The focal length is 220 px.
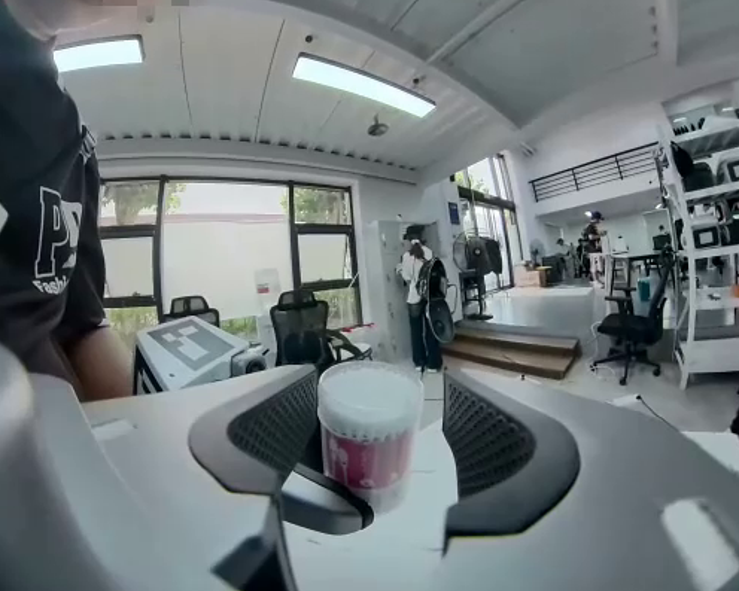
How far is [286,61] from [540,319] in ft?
13.291

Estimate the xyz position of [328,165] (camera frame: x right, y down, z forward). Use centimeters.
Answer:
(-56.6, -170.6, 264.2)

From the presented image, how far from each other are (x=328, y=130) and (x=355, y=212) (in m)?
1.243

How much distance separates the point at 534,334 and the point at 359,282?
96.54 inches

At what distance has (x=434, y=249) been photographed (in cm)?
326.1

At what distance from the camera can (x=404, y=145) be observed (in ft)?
8.435

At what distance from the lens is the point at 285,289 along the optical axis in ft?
9.365

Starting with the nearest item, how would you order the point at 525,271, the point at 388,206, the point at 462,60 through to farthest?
1. the point at 462,60
2. the point at 388,206
3. the point at 525,271

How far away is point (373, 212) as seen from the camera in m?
3.144

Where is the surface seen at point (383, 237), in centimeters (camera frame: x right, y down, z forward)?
(17.6, -72.6, 272.6)

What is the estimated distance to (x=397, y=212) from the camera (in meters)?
3.349

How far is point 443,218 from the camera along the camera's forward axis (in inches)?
151.90

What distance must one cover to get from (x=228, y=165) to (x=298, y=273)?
159.8cm

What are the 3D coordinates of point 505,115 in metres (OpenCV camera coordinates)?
(1.470, -1.883, 1.673)

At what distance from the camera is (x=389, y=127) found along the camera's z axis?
215.3cm

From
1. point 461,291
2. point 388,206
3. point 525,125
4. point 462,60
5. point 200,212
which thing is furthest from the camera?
point 461,291

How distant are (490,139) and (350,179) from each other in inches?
78.52

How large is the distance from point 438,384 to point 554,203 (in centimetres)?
475.4

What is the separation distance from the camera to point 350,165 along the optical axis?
279.8 cm

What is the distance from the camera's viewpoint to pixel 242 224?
8.361 ft

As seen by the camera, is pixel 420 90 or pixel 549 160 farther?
pixel 549 160

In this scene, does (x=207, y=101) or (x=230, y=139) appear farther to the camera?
(x=230, y=139)
